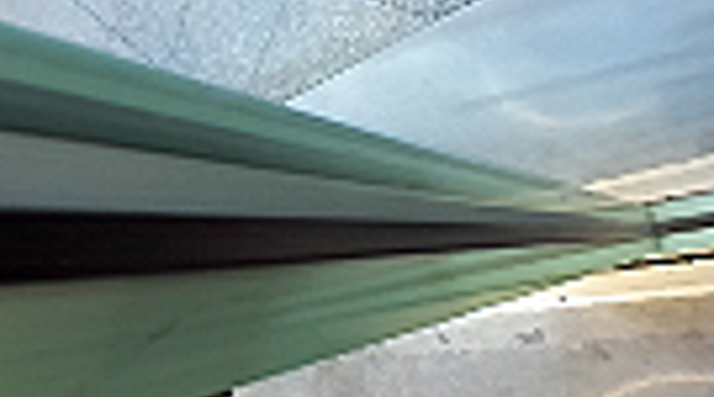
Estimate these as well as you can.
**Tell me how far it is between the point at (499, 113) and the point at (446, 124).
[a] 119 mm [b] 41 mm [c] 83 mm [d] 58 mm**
a

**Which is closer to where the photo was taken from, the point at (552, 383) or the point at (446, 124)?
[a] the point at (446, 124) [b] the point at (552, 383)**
b

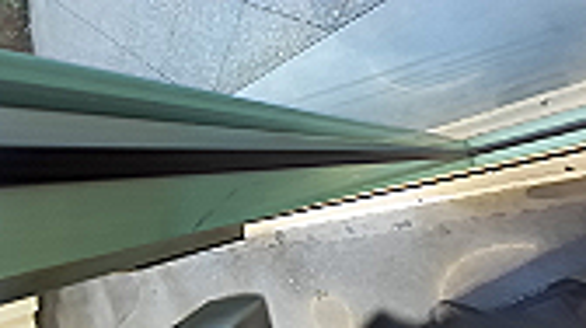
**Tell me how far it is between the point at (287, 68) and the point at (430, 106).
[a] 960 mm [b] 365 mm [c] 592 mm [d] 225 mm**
c

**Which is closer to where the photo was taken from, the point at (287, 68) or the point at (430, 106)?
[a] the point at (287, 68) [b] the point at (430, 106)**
b

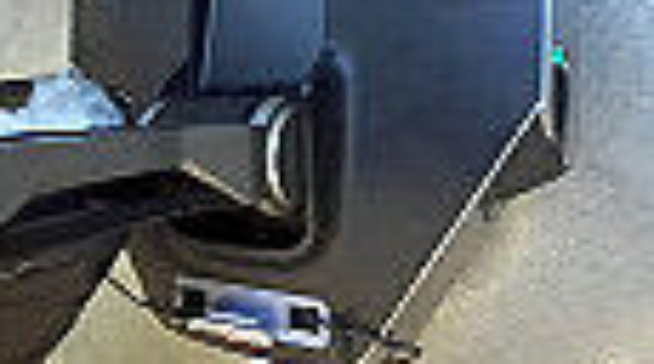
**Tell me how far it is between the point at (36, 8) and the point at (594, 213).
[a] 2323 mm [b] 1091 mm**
b

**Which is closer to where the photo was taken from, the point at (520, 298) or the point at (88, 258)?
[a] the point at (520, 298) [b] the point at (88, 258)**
b

